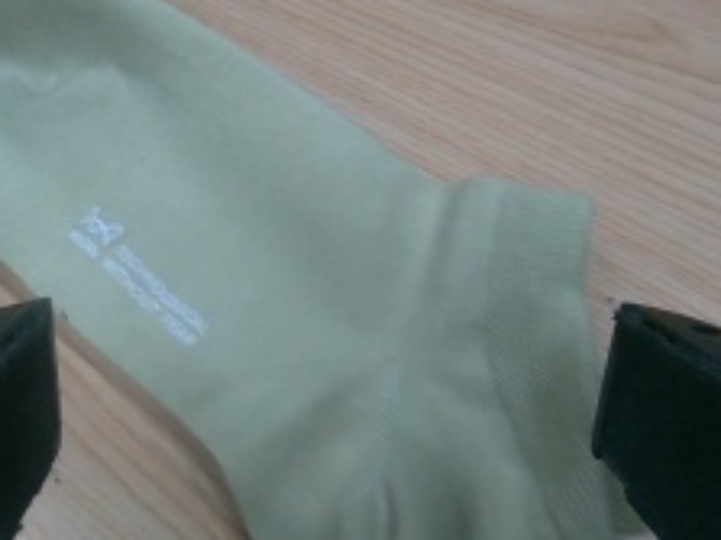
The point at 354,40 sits 20.3 cm from the camera.
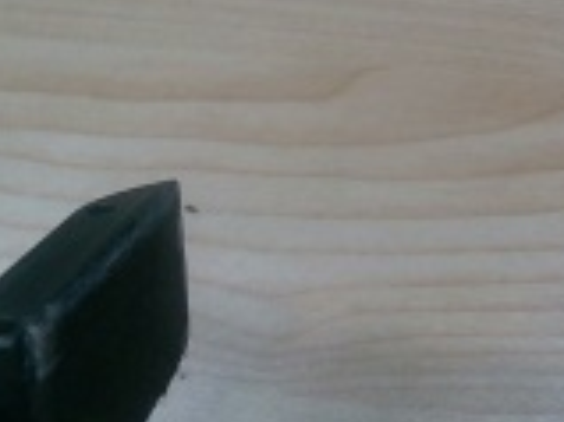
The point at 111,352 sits 8.1 cm from the camera.
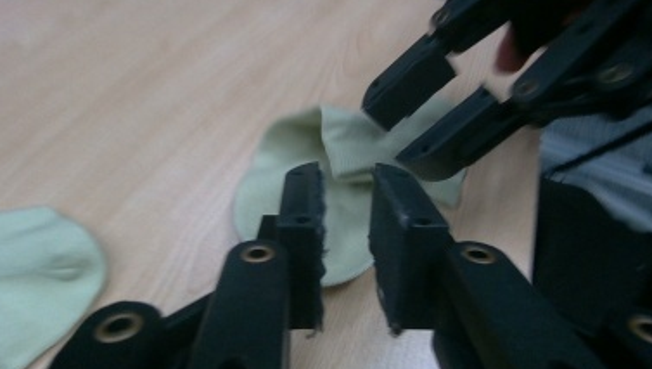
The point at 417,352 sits 14.0 cm from the camera.
